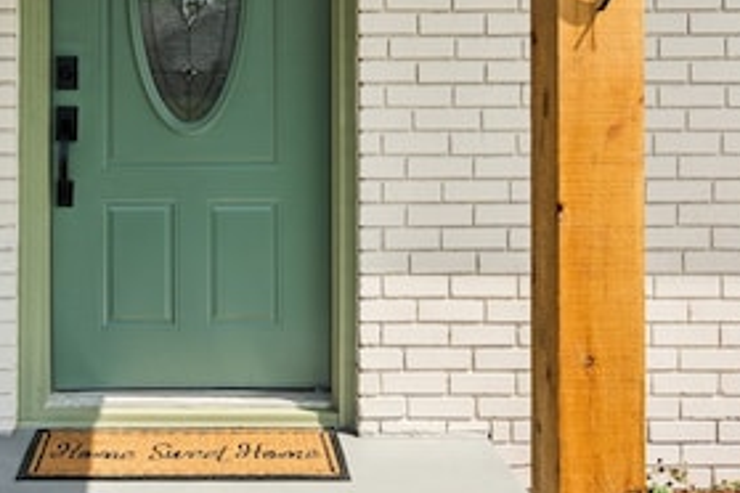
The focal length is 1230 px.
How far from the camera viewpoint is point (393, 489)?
3439mm

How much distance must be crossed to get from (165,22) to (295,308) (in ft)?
3.28

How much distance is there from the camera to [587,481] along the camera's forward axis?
234 centimetres

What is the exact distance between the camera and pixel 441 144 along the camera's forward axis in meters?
3.81

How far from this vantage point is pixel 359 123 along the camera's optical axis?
3771mm

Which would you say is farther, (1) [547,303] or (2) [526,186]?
(2) [526,186]

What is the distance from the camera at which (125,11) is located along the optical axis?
3773 mm

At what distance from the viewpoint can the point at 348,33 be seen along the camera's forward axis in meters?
3.77

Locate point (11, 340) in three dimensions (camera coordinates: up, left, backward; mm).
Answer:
(-293, 1090, -3681)

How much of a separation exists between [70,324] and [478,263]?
129cm

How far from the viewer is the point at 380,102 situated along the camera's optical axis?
3766 millimetres

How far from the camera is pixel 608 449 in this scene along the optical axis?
7.68 ft

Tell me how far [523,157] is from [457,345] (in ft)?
2.00

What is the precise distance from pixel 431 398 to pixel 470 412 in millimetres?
129

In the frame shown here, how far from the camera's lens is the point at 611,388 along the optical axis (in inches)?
91.9

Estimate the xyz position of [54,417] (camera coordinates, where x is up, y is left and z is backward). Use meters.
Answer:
(-0.53, 0.98, -3.78)

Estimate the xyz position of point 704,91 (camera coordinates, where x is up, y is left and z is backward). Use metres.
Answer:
(0.48, -1.01, -3.92)

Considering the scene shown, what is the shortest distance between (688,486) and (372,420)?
1.00 metres

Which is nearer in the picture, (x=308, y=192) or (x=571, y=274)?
(x=571, y=274)

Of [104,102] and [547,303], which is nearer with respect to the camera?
[547,303]

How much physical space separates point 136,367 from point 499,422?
1.14 metres
